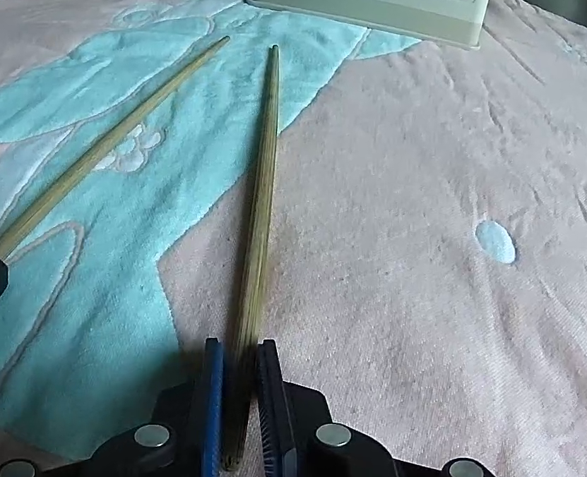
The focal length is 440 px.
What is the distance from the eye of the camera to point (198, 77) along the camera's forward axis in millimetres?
232

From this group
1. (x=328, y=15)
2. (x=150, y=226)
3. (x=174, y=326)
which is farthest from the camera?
(x=328, y=15)

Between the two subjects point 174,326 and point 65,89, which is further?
point 65,89

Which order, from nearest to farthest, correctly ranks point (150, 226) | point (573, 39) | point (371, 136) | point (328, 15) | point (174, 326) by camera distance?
1. point (174, 326)
2. point (150, 226)
3. point (371, 136)
4. point (328, 15)
5. point (573, 39)

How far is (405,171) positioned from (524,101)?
0.135 m

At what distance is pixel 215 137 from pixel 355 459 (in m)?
0.160

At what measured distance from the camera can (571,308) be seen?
14.8cm

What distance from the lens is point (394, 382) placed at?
126 mm

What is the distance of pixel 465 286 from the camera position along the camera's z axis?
152mm

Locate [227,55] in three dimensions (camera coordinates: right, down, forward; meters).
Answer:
(-0.038, -0.114, 0.252)

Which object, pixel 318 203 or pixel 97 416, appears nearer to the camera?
pixel 97 416

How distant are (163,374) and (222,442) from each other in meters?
0.028

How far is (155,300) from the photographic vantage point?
5.46 inches

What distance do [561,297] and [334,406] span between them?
0.345 feet

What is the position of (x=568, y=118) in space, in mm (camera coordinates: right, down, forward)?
(191, -80, 246)

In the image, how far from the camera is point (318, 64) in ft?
0.819

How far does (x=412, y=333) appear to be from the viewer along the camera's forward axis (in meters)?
0.138

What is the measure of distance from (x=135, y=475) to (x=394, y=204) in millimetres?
143

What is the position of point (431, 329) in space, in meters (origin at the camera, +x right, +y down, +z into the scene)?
(0.047, 0.030, 0.139)

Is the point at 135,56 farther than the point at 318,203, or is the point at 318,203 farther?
the point at 135,56

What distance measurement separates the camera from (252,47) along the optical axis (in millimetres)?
260

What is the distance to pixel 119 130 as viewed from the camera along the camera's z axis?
0.650 ft

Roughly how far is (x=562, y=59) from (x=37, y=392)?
448 millimetres
